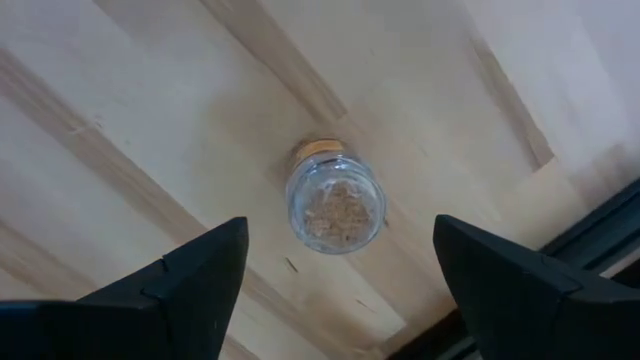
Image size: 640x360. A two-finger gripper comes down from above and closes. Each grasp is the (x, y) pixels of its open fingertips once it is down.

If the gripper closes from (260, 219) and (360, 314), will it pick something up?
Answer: No

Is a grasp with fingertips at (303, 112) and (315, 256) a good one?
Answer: Yes

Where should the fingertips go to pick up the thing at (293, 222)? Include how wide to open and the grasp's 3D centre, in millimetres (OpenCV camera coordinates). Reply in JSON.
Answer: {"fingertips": [[267, 209], [391, 165]], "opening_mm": 60, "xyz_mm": [5, 5, 150]}

